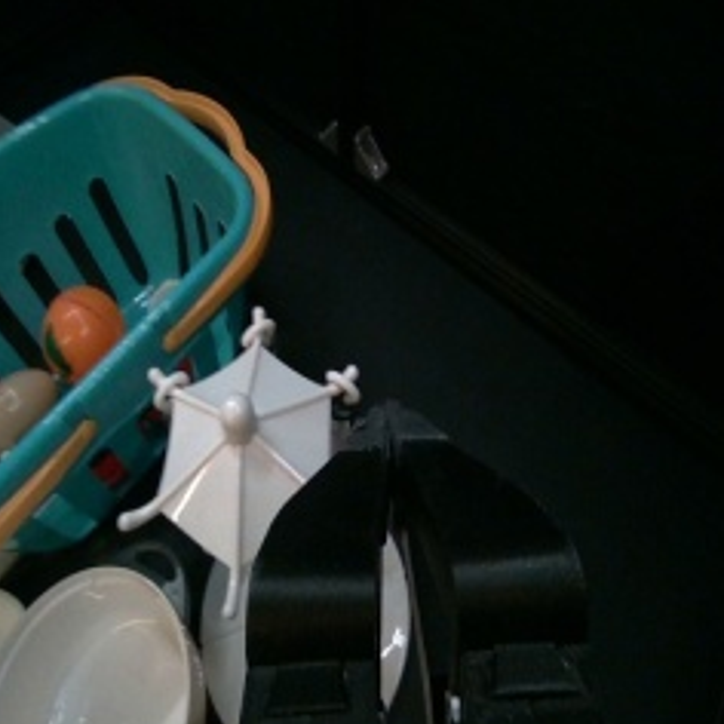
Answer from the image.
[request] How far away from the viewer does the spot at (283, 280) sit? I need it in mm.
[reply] 432 millimeters
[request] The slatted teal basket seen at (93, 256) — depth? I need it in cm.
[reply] 37.9 centimeters
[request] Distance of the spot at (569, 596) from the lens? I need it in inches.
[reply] 2.8 inches
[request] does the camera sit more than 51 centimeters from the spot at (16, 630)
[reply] no
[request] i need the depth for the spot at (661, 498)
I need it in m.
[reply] 0.331 meters
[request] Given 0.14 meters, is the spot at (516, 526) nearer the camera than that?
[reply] yes
